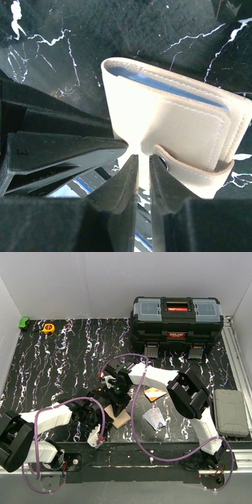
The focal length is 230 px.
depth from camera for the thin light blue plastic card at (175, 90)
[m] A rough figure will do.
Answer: 0.12 m
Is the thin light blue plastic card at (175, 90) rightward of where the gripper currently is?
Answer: yes
